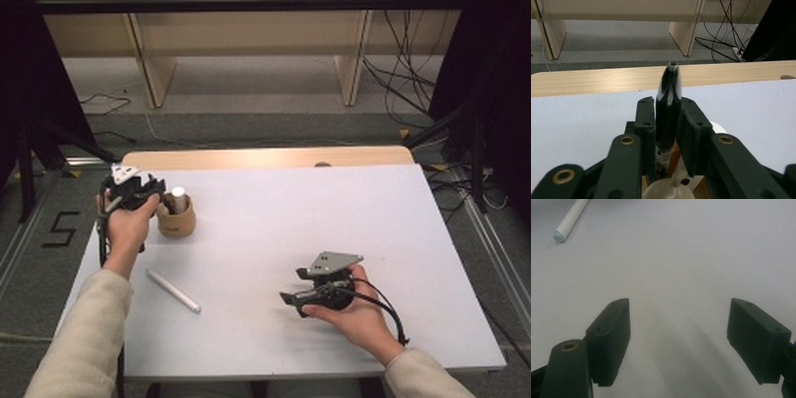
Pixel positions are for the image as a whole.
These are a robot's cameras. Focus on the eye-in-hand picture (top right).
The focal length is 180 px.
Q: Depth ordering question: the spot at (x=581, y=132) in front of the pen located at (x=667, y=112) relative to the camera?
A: nope
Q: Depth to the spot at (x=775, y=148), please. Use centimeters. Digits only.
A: 25.3
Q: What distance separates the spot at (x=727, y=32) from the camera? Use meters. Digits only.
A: 2.013
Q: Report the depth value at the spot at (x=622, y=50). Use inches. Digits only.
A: 66.3
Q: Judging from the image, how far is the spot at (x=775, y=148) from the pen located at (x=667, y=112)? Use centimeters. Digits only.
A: 22.9
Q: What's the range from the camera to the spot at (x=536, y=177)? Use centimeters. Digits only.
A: 17.5
